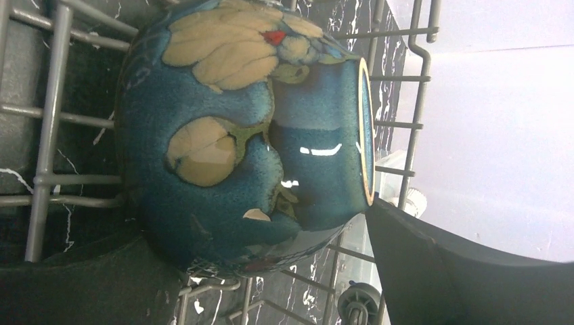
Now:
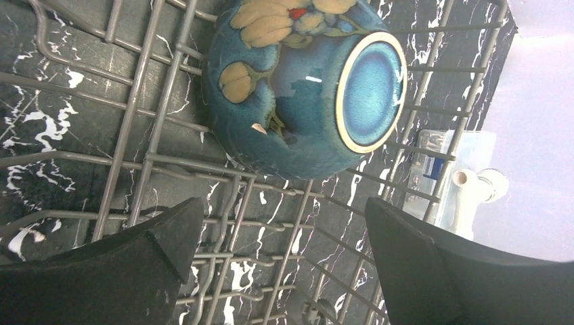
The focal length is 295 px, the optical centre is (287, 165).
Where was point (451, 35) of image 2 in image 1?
hidden
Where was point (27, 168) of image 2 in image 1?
out of view
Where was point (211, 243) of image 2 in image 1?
out of view
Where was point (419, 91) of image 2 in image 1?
hidden
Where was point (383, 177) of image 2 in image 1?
hidden
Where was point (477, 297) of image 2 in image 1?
on the gripper
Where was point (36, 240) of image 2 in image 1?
out of view
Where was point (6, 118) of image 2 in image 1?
out of view
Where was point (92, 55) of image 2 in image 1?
out of view
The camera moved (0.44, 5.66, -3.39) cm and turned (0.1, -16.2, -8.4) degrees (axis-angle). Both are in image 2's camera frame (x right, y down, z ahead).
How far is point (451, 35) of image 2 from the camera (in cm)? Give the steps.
Same point in image 1: hidden, so can't triangulate
Depth ≈ 33.8 cm
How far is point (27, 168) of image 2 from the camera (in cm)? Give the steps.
Same point in image 1: out of view, so can't triangulate
Depth ≈ 13.0 cm
